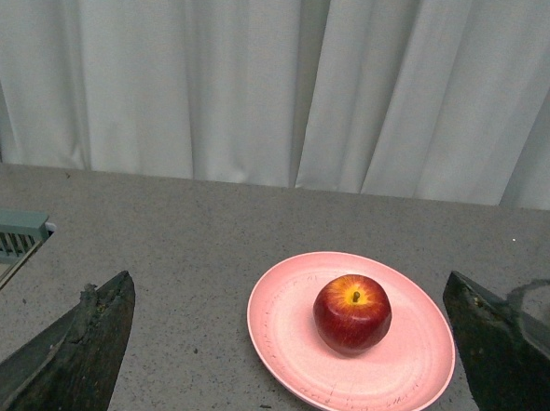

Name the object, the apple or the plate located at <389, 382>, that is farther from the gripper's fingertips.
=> plate
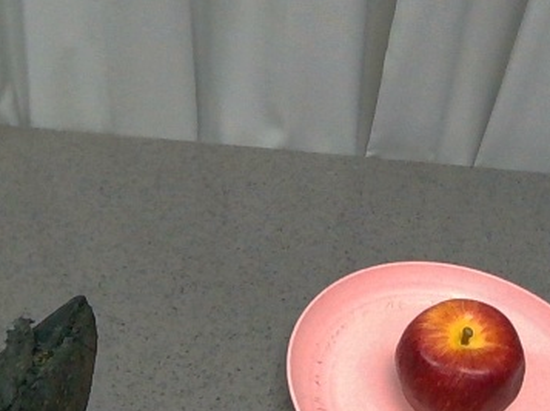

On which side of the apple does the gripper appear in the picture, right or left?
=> left
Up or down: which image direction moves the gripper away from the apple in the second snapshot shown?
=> up
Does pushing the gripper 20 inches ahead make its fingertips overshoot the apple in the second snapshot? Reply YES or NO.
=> YES
